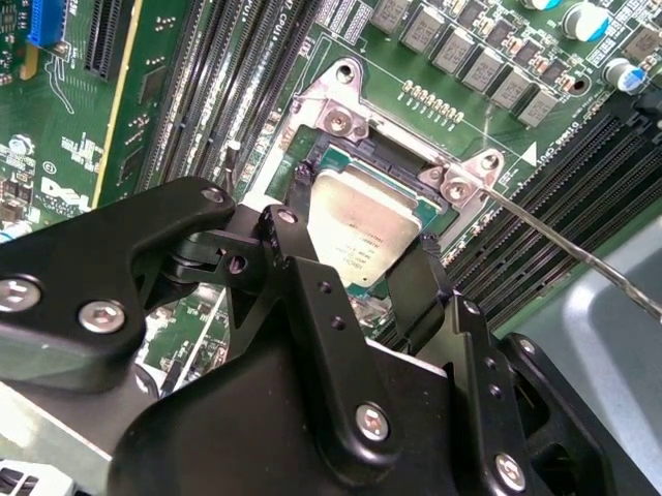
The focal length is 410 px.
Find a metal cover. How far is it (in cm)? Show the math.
Position in the image: (364, 224)
Opposite edges: (312, 190), (397, 258)
Span in pixels = √((397 - 312)² + (258 - 190)²) = 109 px
Physical span ≈ 4.0 cm
Depth = focal length × physical span / span in pixels = 410 × 4.0 / 109 = 15.0 cm
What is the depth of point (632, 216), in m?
0.14
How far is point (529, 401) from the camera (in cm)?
10.3
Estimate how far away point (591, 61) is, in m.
0.12
